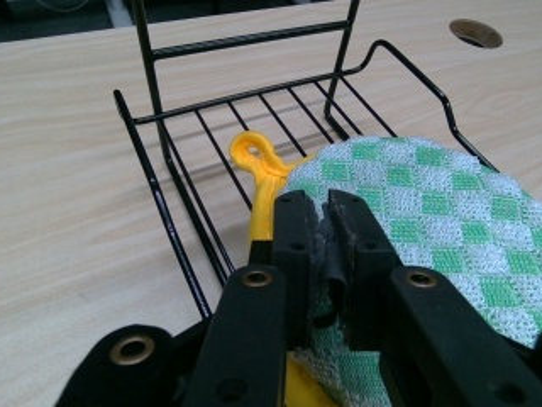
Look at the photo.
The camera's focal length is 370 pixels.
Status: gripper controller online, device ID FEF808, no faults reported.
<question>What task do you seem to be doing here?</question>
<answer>I seem to be handling a checked item with a yellow part at a black wire rack, either placing it or picking it up.</answer>
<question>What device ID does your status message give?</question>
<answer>The device ID is FEF808.</answer>
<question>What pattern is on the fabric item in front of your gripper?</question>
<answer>It has a checked pattern of green and white squares.</answer>
<question>What distance separates pixel (77, 46) from the green-and-white checked cloth located at (451, 221)? Measure in centimeters. Tell me briefly.</question>
<answer>approx 27.0 cm</answer>
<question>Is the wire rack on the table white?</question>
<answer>No, the rack is black.</answer>
<question>Estimate depth: pixel (51, 100). Measure in centimeters. Answer in a sentence.</question>
<answer>It's about 22.9 cm away.</answer>
